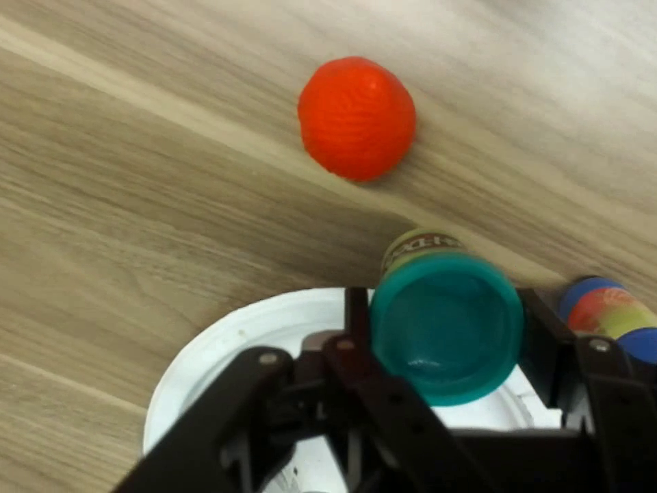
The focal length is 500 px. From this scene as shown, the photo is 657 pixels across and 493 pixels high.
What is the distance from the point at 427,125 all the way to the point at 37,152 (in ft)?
0.571

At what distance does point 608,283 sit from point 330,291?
12.4 centimetres

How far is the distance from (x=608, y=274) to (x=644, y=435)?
0.531ft

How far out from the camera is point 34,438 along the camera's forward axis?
290mm

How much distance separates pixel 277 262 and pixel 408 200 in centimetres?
6.8

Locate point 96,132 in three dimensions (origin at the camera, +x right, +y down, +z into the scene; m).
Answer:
(-0.102, -0.050, 0.226)

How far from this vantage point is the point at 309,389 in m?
0.116

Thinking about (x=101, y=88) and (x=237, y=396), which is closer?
(x=237, y=396)

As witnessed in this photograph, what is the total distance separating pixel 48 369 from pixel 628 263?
294mm

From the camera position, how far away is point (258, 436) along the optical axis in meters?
0.106

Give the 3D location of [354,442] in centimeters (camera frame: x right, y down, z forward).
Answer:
(0.5, 4.0, 10.3)

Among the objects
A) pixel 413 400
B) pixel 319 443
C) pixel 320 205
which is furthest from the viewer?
pixel 319 443

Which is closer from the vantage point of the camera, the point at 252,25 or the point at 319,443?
the point at 252,25

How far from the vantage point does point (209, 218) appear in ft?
0.770

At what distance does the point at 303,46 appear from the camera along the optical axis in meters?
0.206

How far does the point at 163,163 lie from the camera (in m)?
0.228

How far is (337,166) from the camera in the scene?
18.5cm

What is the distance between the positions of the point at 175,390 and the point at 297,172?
0.397 ft

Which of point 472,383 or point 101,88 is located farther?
point 101,88

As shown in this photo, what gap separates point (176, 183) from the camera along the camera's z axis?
0.757 feet

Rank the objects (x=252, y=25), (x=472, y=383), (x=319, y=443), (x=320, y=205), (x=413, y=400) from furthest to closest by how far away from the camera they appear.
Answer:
(x=319, y=443)
(x=320, y=205)
(x=252, y=25)
(x=472, y=383)
(x=413, y=400)

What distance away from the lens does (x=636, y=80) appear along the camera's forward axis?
7.80 inches

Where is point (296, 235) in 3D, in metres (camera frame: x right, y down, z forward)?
(-0.015, -0.005, 0.234)
